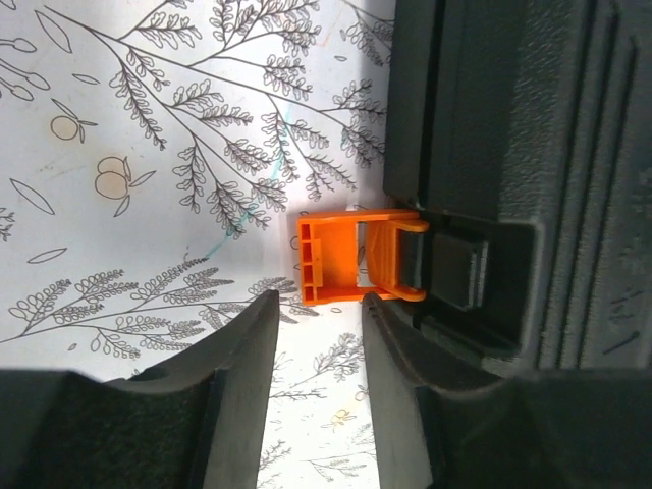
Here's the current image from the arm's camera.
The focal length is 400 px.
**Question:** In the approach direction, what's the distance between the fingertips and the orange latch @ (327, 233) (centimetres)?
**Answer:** Close to 2.5 cm.

